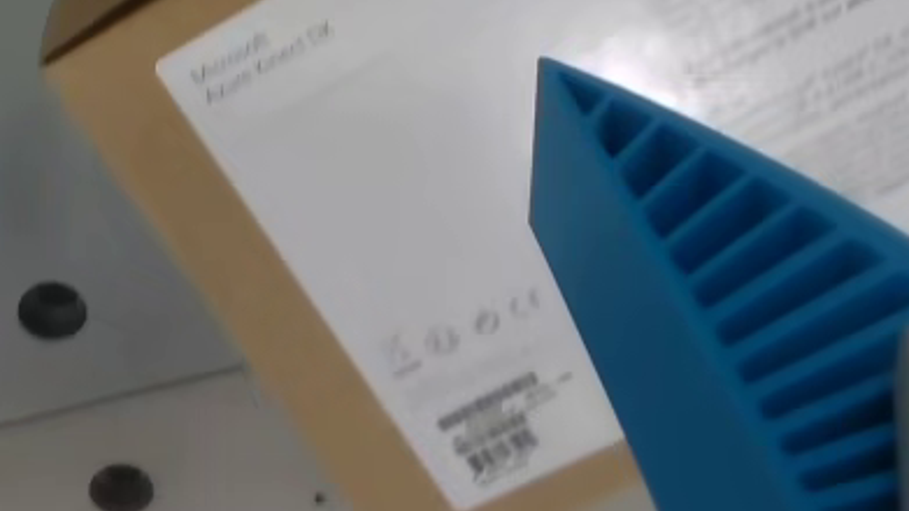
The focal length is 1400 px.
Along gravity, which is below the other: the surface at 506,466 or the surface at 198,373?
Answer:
The surface at 198,373.
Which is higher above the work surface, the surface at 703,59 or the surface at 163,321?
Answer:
The surface at 703,59.
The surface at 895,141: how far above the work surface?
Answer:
6.2 centimeters.
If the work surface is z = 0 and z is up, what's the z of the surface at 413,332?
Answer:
6.3 centimeters.
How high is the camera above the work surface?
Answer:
31.1 centimeters.
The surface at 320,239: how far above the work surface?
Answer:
6.2 centimeters.
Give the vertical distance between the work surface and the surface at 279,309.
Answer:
6.3 centimeters.
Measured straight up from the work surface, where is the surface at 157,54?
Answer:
6.2 centimeters.
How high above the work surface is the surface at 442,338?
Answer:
6.3 centimeters.
